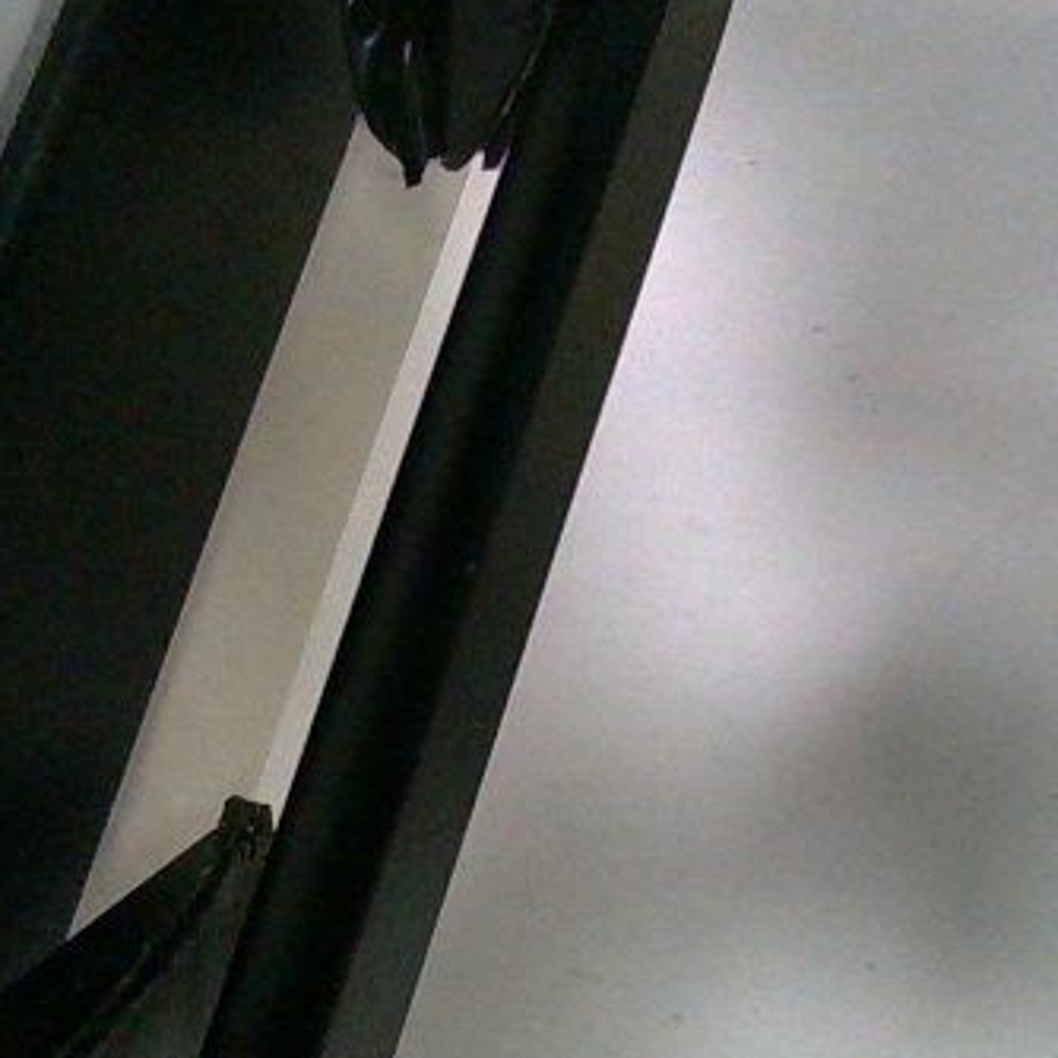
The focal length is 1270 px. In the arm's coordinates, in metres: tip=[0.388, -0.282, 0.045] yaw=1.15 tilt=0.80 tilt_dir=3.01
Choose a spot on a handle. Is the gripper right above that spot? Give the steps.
Handle: pixel (498, 521)
Going straight down, the gripper lands at: (894, 853)
Gap right in the image ≈ -0.013 m
Gap up in the image ≈ 0.020 m
Image right, in the arm's axes = (cos(yaw), sin(yaw)) = (cos(1.15), sin(1.15)) = (0.408, 0.913)
Image up, in the arm's axes = (-sin(yaw), cos(yaw)) = (-0.913, 0.408)
Move = gap right * image right + gap up * image up = -0.013 * (0.408, 0.913) + 0.020 * (-0.913, 0.408) = (-0.024, -0.004) m
Goal = tip + move = (0.388, -0.282) + (-0.024, -0.004) = (0.364, -0.286) m
Distance to move = sqrt((-0.024)^2 + (-0.004)^2) = 0.024 m
Lined up (within 0.02 m)? 0.024 >= 0.02, so no
